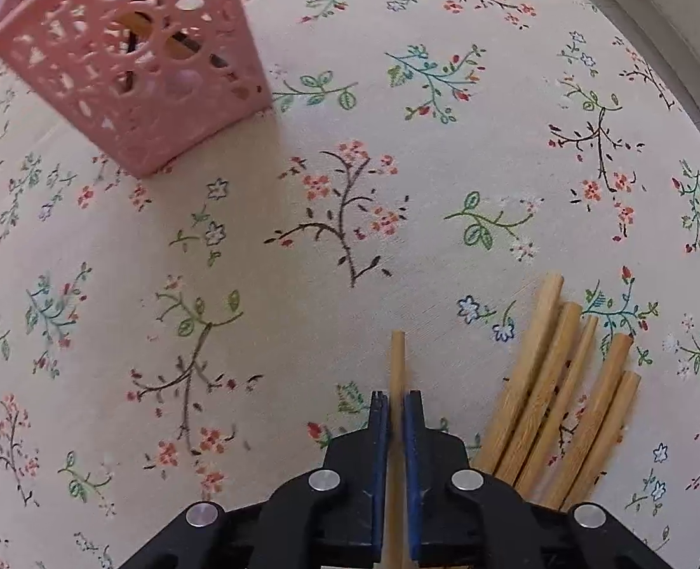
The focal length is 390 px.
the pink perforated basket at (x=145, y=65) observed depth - 99 mm
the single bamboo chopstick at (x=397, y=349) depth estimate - 132 mm
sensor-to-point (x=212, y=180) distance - 148 mm
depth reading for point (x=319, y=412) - 130 mm
